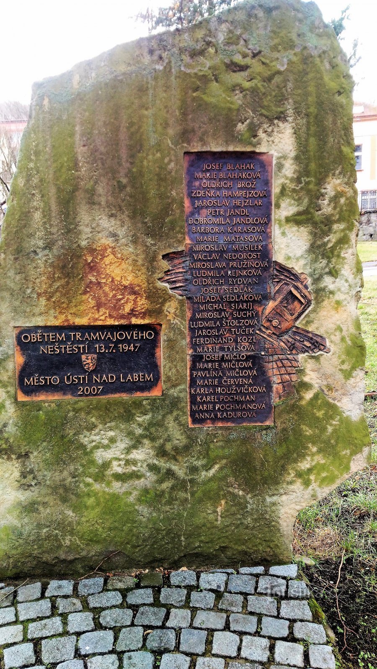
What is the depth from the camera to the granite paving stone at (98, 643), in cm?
229.7
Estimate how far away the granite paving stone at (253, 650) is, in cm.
224.0
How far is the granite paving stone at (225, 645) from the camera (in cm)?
227.1
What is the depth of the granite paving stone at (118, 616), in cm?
244.7
